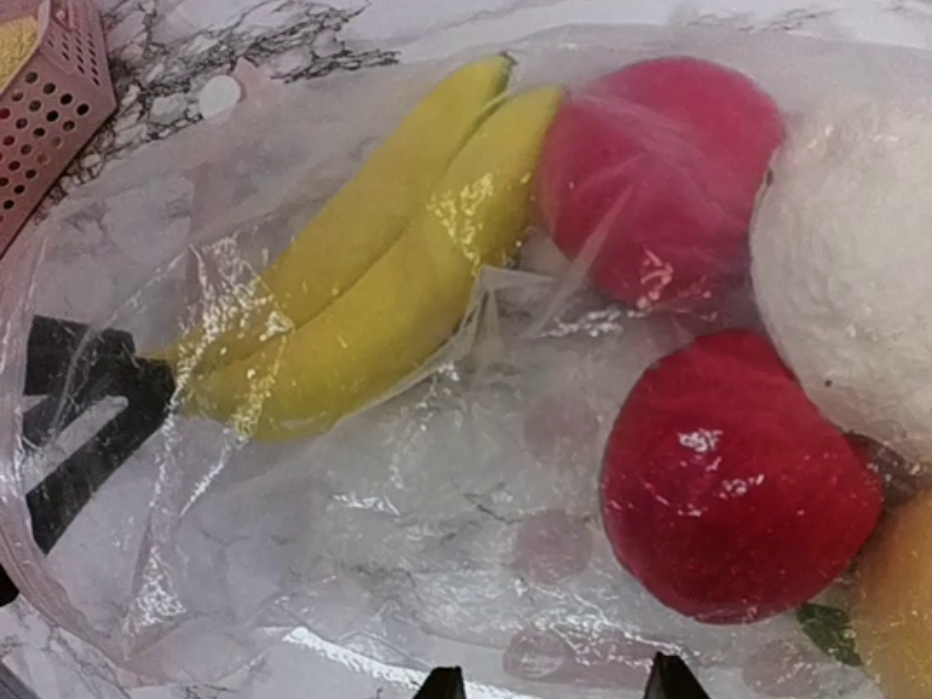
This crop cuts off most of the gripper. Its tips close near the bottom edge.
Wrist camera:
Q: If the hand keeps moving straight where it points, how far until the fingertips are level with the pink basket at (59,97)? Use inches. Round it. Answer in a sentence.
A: Along the tool axis, the pink basket at (59,97) sits beyond the tool tip by 10 inches.
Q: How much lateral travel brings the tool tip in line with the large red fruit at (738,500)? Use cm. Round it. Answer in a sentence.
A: The lateral offset of the large red fruit at (738,500) from the gripper fingertips is 4 centimetres to the right.
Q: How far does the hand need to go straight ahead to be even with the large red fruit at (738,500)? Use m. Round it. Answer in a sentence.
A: The forward distance from the fingertips along the gripper's pointing direction to the large red fruit at (738,500) is 0.04 metres.
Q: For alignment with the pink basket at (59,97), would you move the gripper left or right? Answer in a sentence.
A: The lateral correction needed for the pink basket at (59,97) is to the left.
